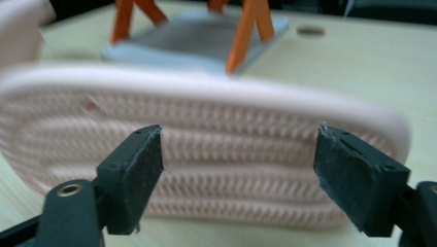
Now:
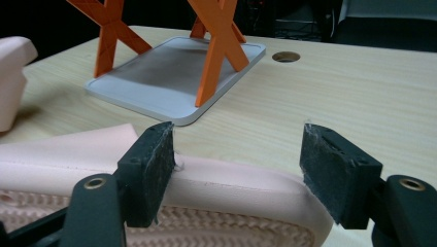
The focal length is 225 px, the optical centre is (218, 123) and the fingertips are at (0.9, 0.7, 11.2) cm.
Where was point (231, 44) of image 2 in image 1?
[262, 10]
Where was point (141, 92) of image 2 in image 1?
[165, 59]
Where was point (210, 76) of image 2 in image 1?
[242, 42]
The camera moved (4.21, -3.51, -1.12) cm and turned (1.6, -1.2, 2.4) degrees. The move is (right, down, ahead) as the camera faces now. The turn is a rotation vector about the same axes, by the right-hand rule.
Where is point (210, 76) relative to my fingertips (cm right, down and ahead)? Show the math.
Same point in image 1: (242, 42)
Lens distortion: small
Without the rotation = (242, 42) rotated by (-1.6, 1.2, -2.4) degrees = (243, 48)
Parallax in x = 243 − 210 = 33 px
Pixels from centre = 243 − 218 = 25 px
Depth = (focal length × move right − pixels from centre × move ahead) ÷ parallax = (225 × 4.21 − 25 × (-1.12)) ÷ 33 = (947.25 − (-28)) ÷ 33 = 975.25 ÷ 33 = 29.6 cm
Right of the camera = (x − centre x) × depth ÷ focal length = (210 − 218) × 29.6 ÷ 225 = -1.1 cm
Down from the camera = (y − centre y) × depth ÷ focal length = (76 − 123) × 29.6 ÷ 225 = -6.2 cm
Offset = (right, down, depth) − fingertips = (-1.1, -6.2, 29.6) − (0.9, 0.7, 11.2) = (-2.0, -6.9, 18.4) cm
Is that point where the fingertips would close? no
